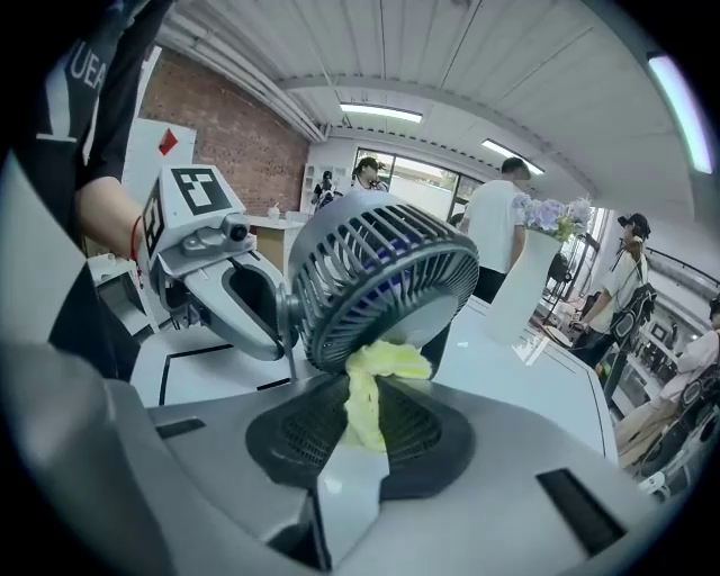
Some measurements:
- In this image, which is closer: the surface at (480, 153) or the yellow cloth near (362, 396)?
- the yellow cloth near (362, 396)
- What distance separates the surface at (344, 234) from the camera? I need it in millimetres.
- around 92 millimetres
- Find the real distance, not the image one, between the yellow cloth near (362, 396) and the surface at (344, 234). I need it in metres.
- around 0.096 metres
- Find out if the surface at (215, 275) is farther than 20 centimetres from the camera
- no
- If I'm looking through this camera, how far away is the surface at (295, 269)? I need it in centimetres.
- around 10.8 centimetres
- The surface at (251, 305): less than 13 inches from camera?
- yes
